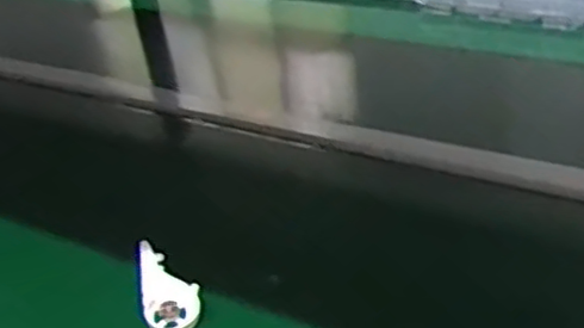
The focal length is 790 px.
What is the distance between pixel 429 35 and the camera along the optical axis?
1.313 meters

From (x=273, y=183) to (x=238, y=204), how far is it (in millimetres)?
119

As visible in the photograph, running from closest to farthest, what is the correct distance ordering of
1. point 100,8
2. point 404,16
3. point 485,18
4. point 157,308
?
1. point 157,308
2. point 485,18
3. point 404,16
4. point 100,8

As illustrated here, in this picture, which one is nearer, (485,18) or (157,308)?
(157,308)

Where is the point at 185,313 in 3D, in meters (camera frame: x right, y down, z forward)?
(-0.094, 0.132, 0.714)

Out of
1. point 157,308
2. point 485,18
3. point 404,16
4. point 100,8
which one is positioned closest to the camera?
point 157,308

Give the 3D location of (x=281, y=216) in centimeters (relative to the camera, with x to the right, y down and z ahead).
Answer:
(-2.4, 12.6, 191.8)

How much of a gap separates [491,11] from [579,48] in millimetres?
139

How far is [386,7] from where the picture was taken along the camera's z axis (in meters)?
1.398

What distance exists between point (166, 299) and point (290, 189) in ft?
3.928

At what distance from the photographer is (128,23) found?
5.805ft

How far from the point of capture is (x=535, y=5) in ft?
3.743

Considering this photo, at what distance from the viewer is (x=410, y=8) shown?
1.358 meters

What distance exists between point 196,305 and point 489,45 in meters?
0.721

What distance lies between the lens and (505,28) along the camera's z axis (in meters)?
1.190

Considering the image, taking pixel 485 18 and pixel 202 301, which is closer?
pixel 202 301

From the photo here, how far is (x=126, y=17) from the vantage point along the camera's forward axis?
5.743 feet

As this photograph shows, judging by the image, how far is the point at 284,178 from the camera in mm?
1897

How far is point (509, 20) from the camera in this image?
1.147m

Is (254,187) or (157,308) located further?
(254,187)

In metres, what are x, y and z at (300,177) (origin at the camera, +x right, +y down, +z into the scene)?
(0.022, 0.031, 1.900)

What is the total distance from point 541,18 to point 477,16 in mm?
106

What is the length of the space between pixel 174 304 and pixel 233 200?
1.259 metres
